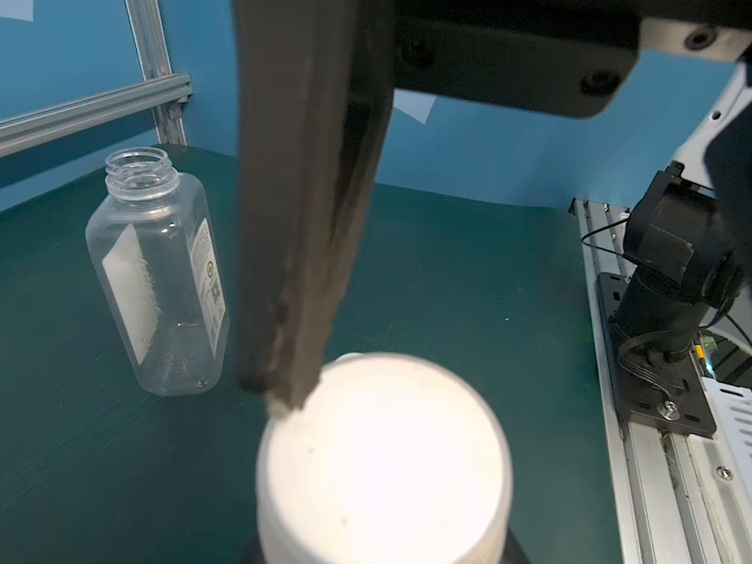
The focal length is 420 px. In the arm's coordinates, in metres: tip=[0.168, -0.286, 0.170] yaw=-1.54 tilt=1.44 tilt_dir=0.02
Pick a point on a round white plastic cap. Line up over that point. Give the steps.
Round white plastic cap: pixel (380, 484)
Spot straight below the gripper: (388, 521)
Offset right in the picture ≈ -0.003 m
Offset up in the picture ≈ -0.014 m, after correcting for the viewing angle (in raw pixels, the point is above the landing spot)
Picture right, in the arm's axes = (cos(yaw), sin(yaw)) = (cos(-1.54), sin(-1.54)) = (0.031, -1.000)
Picture up, in the arm's axes = (-sin(yaw), cos(yaw)) = (1.000, 0.031)
Move = offset right · picture right + offset up · picture up = -0.003 · (0.031, -1.000) + (-0.014) · (1.000, 0.031) = (-0.014, 0.003) m
New position = tip + move = (0.168, -0.286) + (-0.014, 0.003) = (0.154, -0.283) m
Distance to move = √((-0.014)² + 0.003²) = 0.014 m
Lined up before moving (within 0.02 m)? 0.014 < 0.02, so yes
